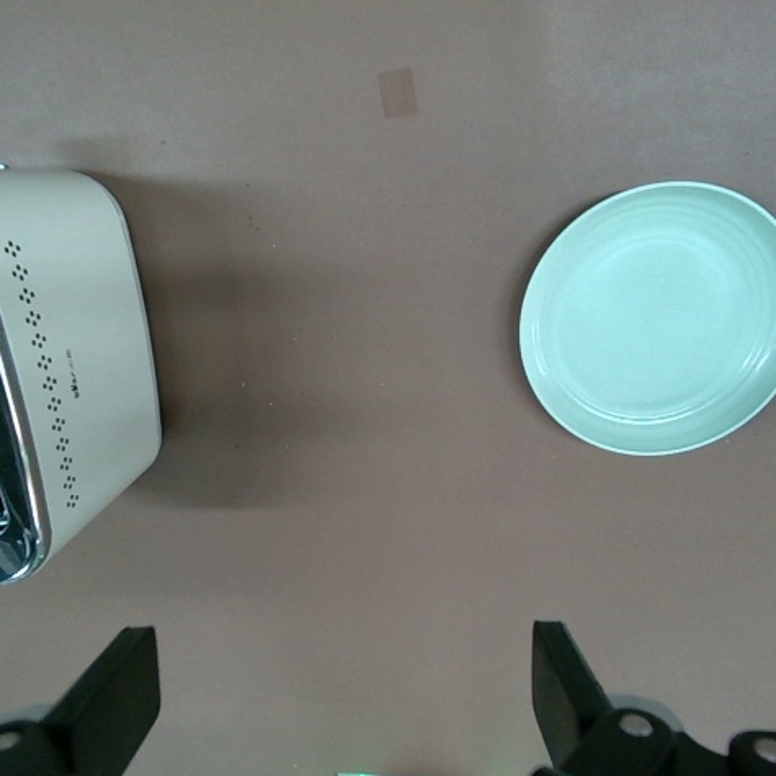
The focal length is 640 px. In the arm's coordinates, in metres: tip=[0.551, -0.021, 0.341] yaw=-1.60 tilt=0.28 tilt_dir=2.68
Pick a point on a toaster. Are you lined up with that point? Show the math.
Toaster: at (59, 361)
Going straight down, the gripper lands at: (428, 326)
Offset right in the picture ≈ -0.218 m
Offset up in the picture ≈ 0.010 m (as if seen from straight overhead; perspective puts the point's pixel below the landing spot)
Picture right, in the arm's axes = (cos(yaw), sin(yaw)) = (cos(-1.60), sin(-1.60)) = (-0.029, -1.000)
Picture up, in the arm's axes = (-sin(yaw), cos(yaw)) = (1.000, -0.029)
Move = offset right × picture right + offset up × picture up = -0.218 × (-0.029, -1.000) + 0.010 × (1.000, -0.029) = (0.016, 0.218) m
Target = tip + move = (0.551, -0.021) + (0.016, 0.218) = (0.567, 0.197) m
Distance to move = √(0.016² + 0.218²) = 0.219 m
Lined up (within 0.02 m)? 0.219 ≥ 0.02, so no
